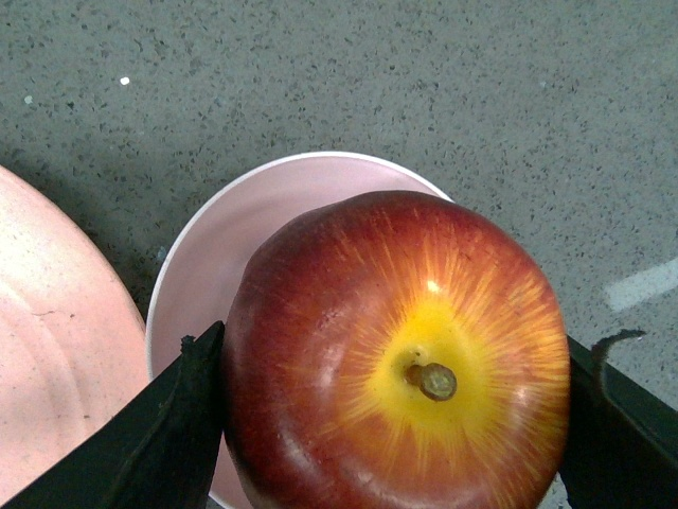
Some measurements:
Which sits closer to the camera, the surface at 328,427 or the surface at 610,136, in this frame? Reply in plain English.
Answer: Looks like the surface at 328,427.
Report the depth value at the surface at 539,152. Reply in plain English.
Answer: Roughly 22.8cm.
8cm: is the surface at 97,426 farther than that from the camera?
Answer: Yes.
From the camera's point of view, which is nearer: the surface at 407,36 or the surface at 601,52? Reply in plain English.
Answer: The surface at 407,36.
